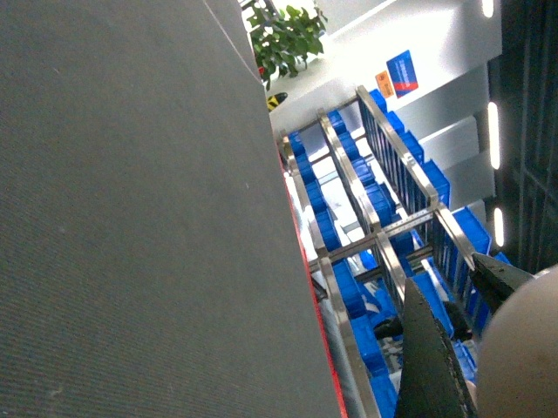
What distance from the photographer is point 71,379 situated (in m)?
0.193

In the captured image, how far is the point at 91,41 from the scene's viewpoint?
1.137 ft

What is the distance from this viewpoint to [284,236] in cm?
68.2

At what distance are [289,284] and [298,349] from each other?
0.384 ft

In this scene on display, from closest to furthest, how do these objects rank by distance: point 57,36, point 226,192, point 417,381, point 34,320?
point 417,381 → point 34,320 → point 57,36 → point 226,192

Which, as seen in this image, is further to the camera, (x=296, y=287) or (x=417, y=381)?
(x=296, y=287)

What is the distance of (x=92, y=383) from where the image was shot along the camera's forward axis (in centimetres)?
20.2

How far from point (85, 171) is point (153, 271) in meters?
0.092

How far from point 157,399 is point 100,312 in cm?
7.1

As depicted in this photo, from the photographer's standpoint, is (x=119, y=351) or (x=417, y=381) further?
(x=119, y=351)

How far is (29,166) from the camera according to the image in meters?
0.226

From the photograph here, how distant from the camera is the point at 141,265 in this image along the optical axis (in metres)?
0.275

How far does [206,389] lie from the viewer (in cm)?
27.8

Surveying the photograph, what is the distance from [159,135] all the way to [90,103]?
96mm

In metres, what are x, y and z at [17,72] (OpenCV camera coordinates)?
(-0.189, -0.103, 0.247)

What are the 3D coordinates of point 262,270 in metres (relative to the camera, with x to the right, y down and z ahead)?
(-0.032, 0.076, 0.501)

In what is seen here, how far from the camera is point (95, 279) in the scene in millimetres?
232
